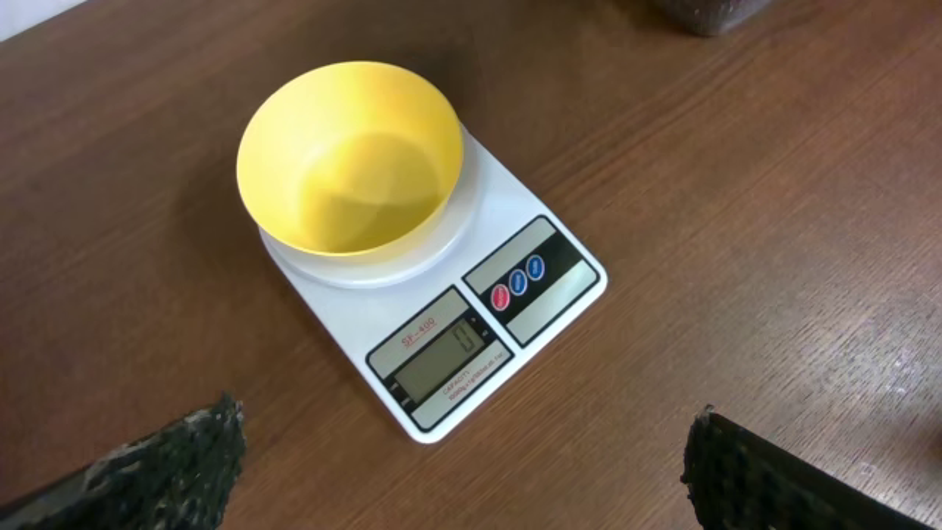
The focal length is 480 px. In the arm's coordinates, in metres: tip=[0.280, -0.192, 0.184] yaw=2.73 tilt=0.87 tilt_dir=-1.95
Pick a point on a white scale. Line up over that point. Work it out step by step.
White scale: at (439, 317)
Spot straight below the gripper: (482, 460)
Error right in the picture: about -0.024 m
Error up in the picture: about 0.078 m
Picture right, in the arm's axes = (cos(yaw), sin(yaw)) = (cos(2.73), sin(2.73)) = (-0.916, 0.400)
Picture up, in the arm's axes = (-sin(yaw), cos(yaw)) = (-0.400, -0.916)
Move = error right * picture right + error up * picture up = -0.024 * (-0.916, 0.400) + 0.078 * (-0.400, -0.916) = (-0.009, -0.081) m
Target = tip + move = (0.280, -0.192) + (-0.009, -0.081) = (0.271, -0.273) m
Length of the move = sqrt((-0.009)^2 + (-0.081)^2) = 0.081 m
Lined up already (within 0.02 m)? 0.081 >= 0.02, so no
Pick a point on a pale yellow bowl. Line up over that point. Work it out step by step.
Pale yellow bowl: at (348, 168)
Spot straight below the gripper: (482, 460)
Error right in the picture: about -0.083 m
Error up in the picture: about 0.167 m
Picture right, in the arm's axes = (cos(yaw), sin(yaw)) = (cos(2.73), sin(2.73)) = (-0.916, 0.400)
Picture up, in the arm's axes = (-sin(yaw), cos(yaw)) = (-0.400, -0.916)
Move = error right * picture right + error up * picture up = -0.083 * (-0.916, 0.400) + 0.167 * (-0.400, -0.916) = (0.009, -0.186) m
Target = tip + move = (0.280, -0.192) + (0.009, -0.186) = (0.289, -0.378) m
Length of the move = sqrt(0.009^2 + (-0.186)^2) = 0.186 m
Lined up already (within 0.02 m)? 0.186 >= 0.02, so no
